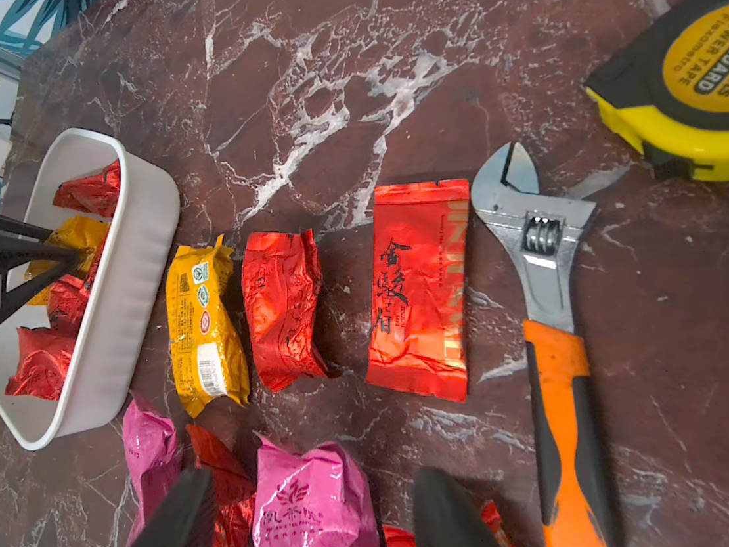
Right or left: which way to slide the gripper toward the orange-handled wrench at [533, 222]? Tell me briefly.
=> Right, that's it.
As the gripper's camera sees it, which way, up or down, to aim at the orange handle at [577, 507]? Tell me briefly.
=> Down, in the image.
Determine the axial distance between the fingertips and the small red tea bag at [47, 346]. (in inches) Tell me briefly.
=> Close to 9.7 in.
does the tool need to go right to center on the small red tea bag at [47, 346]
Reply YES or NO.
=> NO
